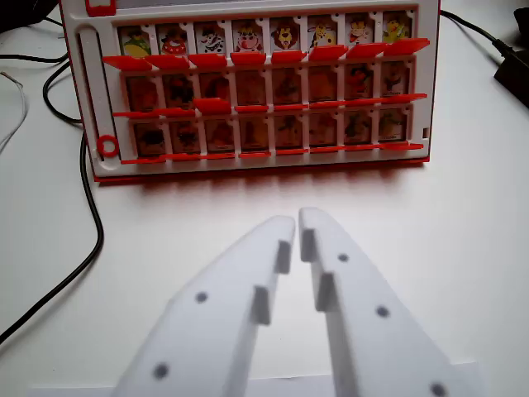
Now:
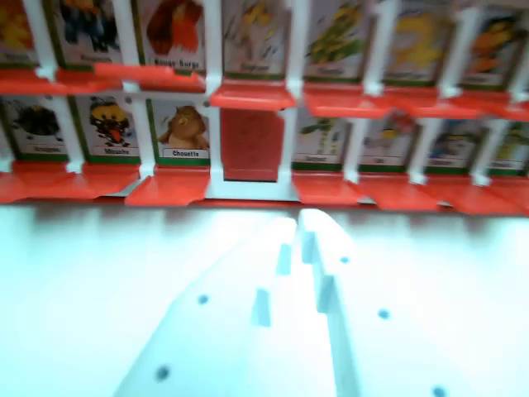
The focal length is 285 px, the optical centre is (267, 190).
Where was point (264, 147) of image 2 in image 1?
[260, 139]
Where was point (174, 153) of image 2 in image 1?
[216, 147]
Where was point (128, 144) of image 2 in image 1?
[194, 145]
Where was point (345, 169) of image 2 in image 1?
[303, 146]
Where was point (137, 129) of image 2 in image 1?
[199, 136]
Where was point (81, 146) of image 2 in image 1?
[172, 148]
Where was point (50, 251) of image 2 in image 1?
[153, 204]
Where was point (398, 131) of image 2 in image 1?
[326, 124]
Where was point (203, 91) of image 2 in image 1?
[230, 112]
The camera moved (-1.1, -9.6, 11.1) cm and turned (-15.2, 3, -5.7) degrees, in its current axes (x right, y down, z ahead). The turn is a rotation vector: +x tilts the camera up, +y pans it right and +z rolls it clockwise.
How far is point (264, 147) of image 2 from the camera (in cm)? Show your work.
In image 1: (260, 139)
Lens distortion: small
Corrected for the turn = (260, 139) rotated by (15.2, -3, 5.7) degrees = (253, 54)
Shift in y = 54 - 147 = -93 px
Pixels from centre = 54 - 190 = -136 px
Depth = (focal length * move down - pixels from centre * move ahead) / shift = (285 * (-9.6) - (-136) * 11.1) / (-93) = (-2736 - (-1509.6)) / (-93) = -1226.4 / (-93) = 13.2 cm
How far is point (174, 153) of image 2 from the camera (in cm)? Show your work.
In image 1: (216, 147)
Lens distortion: small
Corrected for the turn = (216, 147) rotated by (15.2, -3, 5.7) degrees = (204, 57)
Shift in y = 57 - 153 = -96 px
Pixels from centre = 57 - 190 = -133 px
Depth = (focal length * move down - pixels from centre * move ahead) / shift = (285 * (-9.6) - (-133) * 11.1) / (-96) = (-2736 - (-1476.3)) / (-96) = -1259.7 / (-96) = 13.1 cm
